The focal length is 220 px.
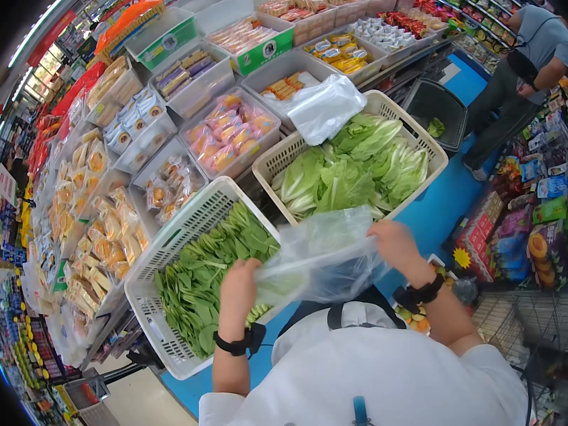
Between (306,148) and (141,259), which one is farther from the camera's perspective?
(306,148)

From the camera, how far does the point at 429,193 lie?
4.482 feet

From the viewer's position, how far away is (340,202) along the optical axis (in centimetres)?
72.5

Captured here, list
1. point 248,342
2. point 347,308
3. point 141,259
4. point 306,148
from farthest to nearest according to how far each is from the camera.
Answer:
point 306,148 > point 141,259 > point 347,308 > point 248,342

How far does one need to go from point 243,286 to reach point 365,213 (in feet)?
1.11

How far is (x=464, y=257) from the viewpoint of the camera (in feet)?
3.17

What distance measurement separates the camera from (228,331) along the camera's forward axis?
1.151 ft

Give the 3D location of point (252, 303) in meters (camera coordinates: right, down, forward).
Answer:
(-0.064, 0.175, 0.395)

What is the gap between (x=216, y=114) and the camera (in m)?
0.73

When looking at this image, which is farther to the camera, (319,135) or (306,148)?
(306,148)

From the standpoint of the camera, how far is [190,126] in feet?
2.46

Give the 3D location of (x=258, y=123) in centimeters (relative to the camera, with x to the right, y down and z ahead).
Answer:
(-9.2, -30.6, 69.7)

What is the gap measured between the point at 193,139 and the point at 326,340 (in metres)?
0.77

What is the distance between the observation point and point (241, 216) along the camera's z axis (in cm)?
77.6

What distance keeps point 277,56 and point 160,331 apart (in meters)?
1.17

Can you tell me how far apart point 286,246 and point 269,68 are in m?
0.74

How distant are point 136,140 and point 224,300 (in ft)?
2.10

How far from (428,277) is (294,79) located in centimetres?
90.7

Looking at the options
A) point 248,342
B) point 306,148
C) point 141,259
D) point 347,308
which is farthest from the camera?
point 306,148

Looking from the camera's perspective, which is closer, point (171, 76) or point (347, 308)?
point (347, 308)

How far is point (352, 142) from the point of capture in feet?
2.38

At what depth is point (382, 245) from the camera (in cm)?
38.9

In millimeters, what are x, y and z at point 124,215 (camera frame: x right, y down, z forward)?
(-588, 4, 646)
